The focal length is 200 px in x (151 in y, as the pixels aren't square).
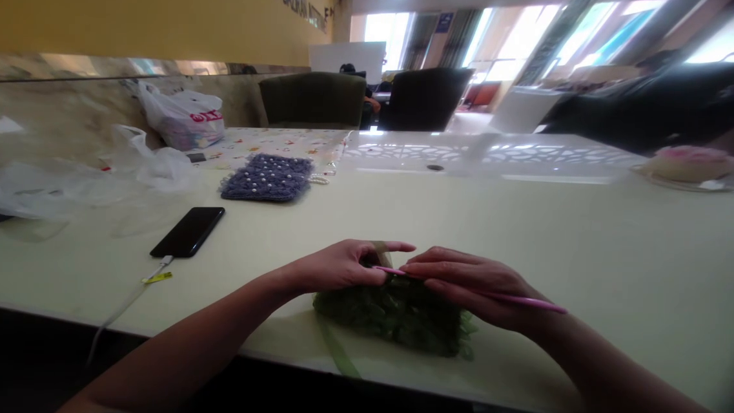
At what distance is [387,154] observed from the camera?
5538 mm

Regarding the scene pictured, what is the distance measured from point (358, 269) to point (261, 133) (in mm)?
1186

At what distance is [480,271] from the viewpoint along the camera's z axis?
0.620 feet

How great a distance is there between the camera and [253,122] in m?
1.509

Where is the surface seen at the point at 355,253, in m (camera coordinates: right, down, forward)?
(-0.014, 0.068, 0.217)

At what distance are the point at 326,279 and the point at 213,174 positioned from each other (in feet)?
2.082

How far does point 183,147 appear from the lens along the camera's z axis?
2.361ft

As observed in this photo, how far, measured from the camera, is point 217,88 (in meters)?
1.024

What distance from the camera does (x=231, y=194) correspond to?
1.484 feet

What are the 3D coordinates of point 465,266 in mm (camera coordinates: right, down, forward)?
(84, 72, 196)

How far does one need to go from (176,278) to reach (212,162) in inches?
23.53

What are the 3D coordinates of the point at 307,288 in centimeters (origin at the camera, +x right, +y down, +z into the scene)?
(-5.9, 11.0, 18.7)

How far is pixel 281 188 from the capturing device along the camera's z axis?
1.530 feet

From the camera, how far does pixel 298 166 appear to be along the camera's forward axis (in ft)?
1.967

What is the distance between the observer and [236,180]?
0.479 metres
